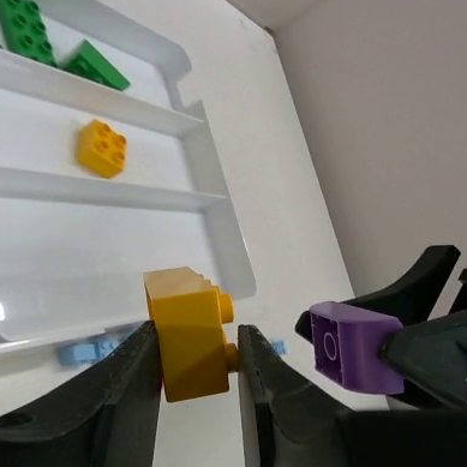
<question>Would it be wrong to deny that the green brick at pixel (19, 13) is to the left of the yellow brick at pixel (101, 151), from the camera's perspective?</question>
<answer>yes</answer>
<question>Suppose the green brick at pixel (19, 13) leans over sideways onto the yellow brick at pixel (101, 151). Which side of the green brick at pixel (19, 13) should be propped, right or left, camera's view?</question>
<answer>right</answer>
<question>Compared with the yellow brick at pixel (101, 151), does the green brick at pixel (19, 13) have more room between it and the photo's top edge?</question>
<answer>no</answer>
